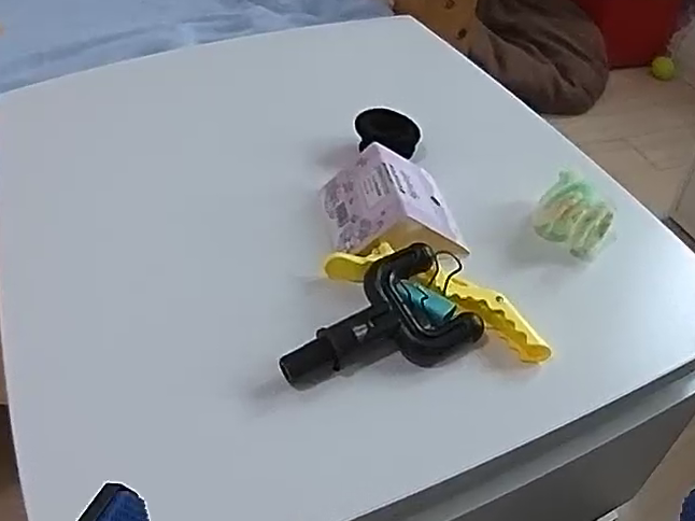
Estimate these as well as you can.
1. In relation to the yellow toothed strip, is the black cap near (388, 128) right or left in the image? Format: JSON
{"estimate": "left"}
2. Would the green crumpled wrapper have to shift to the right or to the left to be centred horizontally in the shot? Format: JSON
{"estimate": "left"}
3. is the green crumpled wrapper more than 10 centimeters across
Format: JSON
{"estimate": false}
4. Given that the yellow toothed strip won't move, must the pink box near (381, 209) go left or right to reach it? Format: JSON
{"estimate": "right"}
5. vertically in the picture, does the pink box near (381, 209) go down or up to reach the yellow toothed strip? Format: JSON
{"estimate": "down"}
